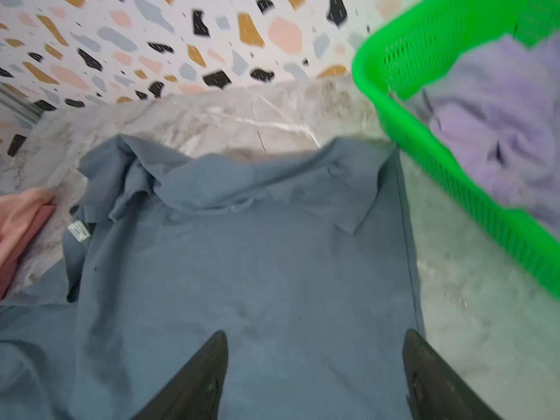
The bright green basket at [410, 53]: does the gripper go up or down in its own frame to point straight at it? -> up
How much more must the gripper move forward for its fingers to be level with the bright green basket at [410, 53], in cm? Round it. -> 30
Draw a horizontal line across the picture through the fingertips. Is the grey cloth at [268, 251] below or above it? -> above
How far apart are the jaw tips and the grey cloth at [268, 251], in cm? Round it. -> 22
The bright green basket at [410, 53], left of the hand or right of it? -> right
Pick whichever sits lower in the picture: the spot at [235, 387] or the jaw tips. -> the spot at [235, 387]
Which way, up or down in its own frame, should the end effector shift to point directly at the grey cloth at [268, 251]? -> down
